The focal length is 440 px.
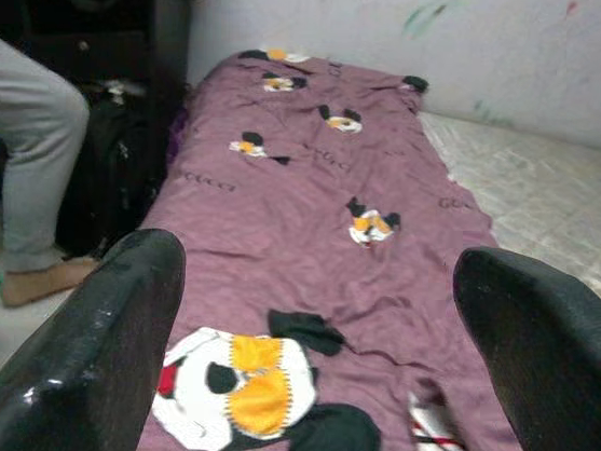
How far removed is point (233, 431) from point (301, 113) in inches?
33.81

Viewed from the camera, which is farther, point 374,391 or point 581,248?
point 581,248

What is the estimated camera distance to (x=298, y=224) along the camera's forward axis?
0.76 meters

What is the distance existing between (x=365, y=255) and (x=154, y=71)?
0.74m

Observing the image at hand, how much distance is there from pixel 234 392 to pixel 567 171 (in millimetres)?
1262

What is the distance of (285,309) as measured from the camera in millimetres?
582

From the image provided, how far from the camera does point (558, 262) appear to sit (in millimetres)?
850

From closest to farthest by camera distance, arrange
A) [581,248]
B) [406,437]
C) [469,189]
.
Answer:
[406,437], [581,248], [469,189]

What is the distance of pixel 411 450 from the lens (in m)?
0.43

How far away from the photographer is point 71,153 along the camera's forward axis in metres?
0.90

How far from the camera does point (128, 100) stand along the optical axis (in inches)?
44.33

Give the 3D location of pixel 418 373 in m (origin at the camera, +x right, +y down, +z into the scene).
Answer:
(0.140, 0.178, 0.526)

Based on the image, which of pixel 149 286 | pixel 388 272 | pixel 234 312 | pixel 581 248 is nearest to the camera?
pixel 149 286

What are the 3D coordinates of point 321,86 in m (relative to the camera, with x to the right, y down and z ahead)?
(0.058, -0.407, 1.288)

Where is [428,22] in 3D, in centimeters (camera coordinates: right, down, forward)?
(39.8, -63.4, 137.2)

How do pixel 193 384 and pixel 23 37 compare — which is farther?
pixel 23 37

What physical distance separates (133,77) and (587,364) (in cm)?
119.7

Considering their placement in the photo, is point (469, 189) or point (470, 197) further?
point (469, 189)

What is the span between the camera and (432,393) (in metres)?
0.44

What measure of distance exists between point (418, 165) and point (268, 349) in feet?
2.22

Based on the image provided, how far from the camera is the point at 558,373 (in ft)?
0.22

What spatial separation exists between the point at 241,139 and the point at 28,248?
50.9cm

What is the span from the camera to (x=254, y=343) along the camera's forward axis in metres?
0.52
